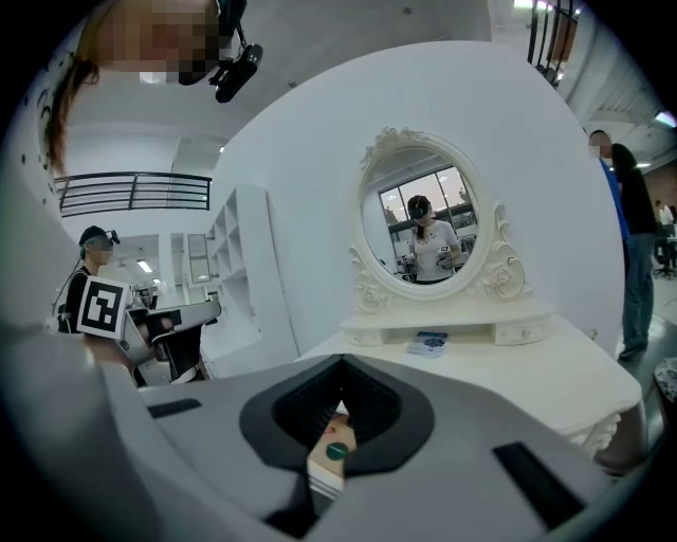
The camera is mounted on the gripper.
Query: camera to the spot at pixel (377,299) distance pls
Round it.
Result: about 66 centimetres
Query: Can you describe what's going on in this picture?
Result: A gripper holds a small light-coloured item with a green spot in front of a cream dressing table with an ornate oval mirror, while several people stand around the bright room.
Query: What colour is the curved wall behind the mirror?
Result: White
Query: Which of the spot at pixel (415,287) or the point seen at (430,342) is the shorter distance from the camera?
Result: the point seen at (430,342)
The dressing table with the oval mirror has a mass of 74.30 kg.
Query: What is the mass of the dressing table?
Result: The dressing table has a mass of 74.30 kg.
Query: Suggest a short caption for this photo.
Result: Gripper facing a white vanity table
